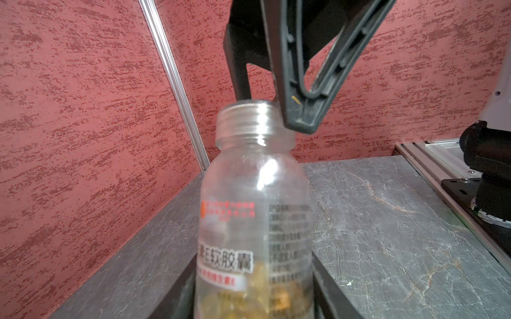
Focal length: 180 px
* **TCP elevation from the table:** 8 in
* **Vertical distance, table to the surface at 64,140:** 11 in
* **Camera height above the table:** 11 in
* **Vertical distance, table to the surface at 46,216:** 6 in
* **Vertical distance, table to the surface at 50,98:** 14 in
